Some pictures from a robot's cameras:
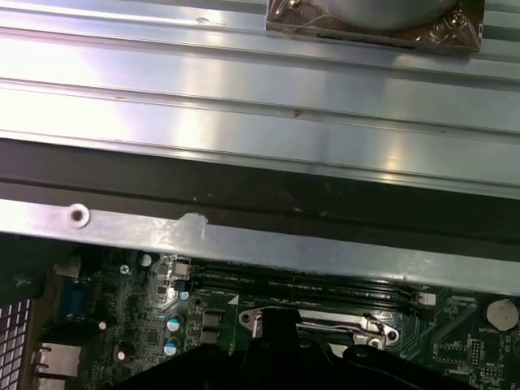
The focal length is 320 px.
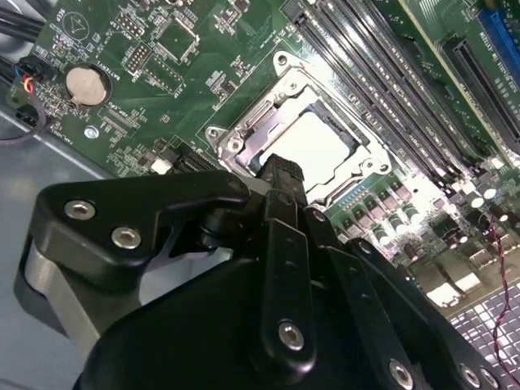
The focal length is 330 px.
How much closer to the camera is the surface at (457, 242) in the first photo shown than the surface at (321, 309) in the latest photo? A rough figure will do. 23 millimetres
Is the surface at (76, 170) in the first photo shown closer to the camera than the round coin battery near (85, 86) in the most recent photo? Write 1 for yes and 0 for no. 1
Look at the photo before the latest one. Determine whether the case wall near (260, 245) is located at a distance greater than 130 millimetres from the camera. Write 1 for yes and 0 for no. 0
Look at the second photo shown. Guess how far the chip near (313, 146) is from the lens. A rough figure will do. Roughly 190 millimetres
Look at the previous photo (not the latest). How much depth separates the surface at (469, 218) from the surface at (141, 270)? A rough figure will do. Roughly 151 millimetres
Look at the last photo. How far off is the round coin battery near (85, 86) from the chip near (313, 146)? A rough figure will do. Roughly 128 millimetres
